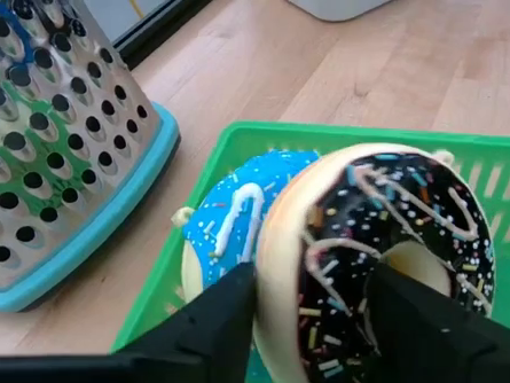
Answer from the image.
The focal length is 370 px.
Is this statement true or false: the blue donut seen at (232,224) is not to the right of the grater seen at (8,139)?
false
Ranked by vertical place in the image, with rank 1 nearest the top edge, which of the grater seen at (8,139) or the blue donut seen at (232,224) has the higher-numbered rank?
the blue donut
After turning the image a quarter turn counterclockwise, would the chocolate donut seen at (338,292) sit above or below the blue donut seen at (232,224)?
above
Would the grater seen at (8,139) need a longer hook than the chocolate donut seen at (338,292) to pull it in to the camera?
yes
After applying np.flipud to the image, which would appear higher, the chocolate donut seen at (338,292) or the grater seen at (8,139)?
the chocolate donut
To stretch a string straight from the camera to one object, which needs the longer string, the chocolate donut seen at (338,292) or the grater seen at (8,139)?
the grater
